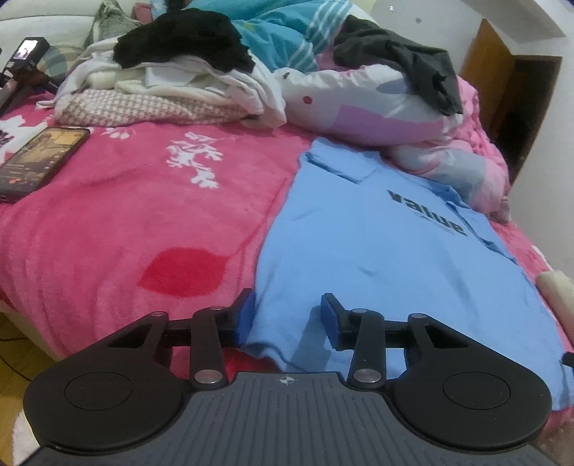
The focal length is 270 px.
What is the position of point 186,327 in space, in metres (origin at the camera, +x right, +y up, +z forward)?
(-0.036, -0.032, 0.086)

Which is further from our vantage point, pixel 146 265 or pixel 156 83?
pixel 156 83

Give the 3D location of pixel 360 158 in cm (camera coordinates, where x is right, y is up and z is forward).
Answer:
(15.0, 16.3, 53.5)

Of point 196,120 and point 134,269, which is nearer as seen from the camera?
point 134,269

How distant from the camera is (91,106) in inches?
10.31

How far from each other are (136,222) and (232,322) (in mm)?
120

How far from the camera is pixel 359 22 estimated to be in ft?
1.74

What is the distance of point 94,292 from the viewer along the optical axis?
12.3 centimetres

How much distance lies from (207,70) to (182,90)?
2.17 inches

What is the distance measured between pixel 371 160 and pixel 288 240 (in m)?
0.44

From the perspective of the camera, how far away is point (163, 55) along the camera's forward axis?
12.92 inches

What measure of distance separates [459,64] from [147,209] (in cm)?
297.6

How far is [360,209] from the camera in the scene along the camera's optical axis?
0.32 meters

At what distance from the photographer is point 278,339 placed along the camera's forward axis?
0.13m

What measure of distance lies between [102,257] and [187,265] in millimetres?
56

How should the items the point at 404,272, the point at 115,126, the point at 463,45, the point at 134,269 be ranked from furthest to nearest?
the point at 463,45
the point at 115,126
the point at 404,272
the point at 134,269

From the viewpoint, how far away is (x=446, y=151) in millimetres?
564

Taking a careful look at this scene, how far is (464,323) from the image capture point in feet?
0.64

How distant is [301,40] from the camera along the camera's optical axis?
1.844 feet

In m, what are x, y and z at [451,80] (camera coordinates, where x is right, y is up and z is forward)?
(0.405, 0.389, 0.495)

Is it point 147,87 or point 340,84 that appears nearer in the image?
point 147,87

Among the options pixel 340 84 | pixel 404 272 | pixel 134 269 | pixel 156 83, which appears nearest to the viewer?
pixel 134 269

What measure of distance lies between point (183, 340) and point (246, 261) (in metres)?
0.09
